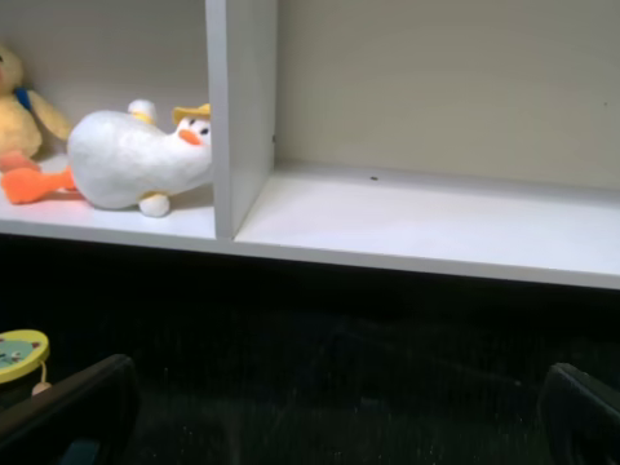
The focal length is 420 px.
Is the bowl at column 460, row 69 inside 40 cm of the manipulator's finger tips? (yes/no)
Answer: Bowl not found.
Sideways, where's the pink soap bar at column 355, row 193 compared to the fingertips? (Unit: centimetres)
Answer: Not found.
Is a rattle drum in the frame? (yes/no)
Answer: Yes.
